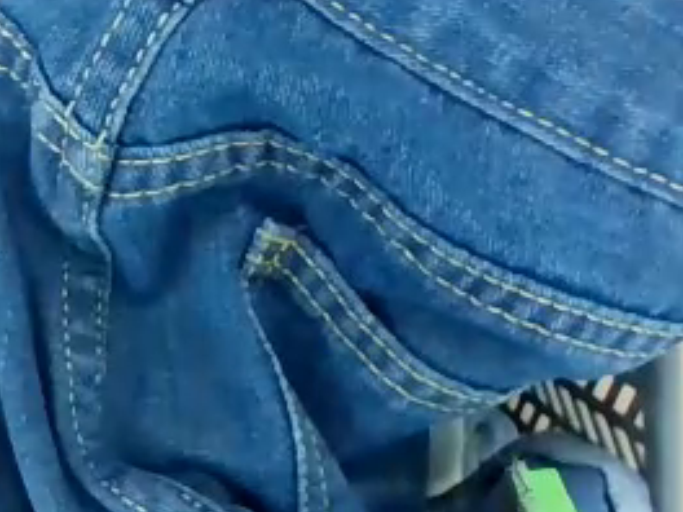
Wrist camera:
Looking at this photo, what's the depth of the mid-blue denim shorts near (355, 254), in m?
0.189
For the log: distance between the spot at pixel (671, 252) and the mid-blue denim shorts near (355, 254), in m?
0.062
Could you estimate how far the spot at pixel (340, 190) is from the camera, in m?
0.183
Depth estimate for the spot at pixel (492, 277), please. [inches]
7.1
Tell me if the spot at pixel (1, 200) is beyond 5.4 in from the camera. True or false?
true
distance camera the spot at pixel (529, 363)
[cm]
18.9
